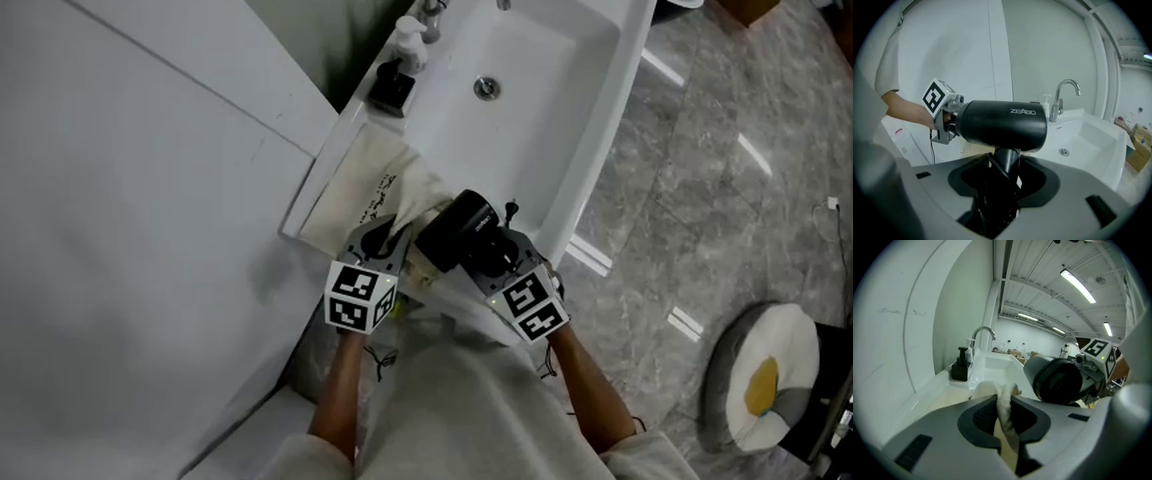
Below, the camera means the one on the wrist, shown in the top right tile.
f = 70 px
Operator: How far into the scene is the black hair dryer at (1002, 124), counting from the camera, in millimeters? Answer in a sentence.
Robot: The estimated depth of the black hair dryer at (1002, 124) from the camera is 80 mm.
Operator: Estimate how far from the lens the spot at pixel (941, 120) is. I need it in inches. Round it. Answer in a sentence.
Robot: The spot at pixel (941, 120) sits 5 in from the camera.
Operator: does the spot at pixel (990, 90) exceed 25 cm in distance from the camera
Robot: Yes
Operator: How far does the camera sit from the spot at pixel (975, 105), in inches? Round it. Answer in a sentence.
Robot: From the lens, the spot at pixel (975, 105) is about 4 in away.
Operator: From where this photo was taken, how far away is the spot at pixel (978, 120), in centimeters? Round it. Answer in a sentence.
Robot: The camera sees the spot at pixel (978, 120) at a depth of 9 cm.
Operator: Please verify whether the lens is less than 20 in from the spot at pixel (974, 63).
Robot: Yes
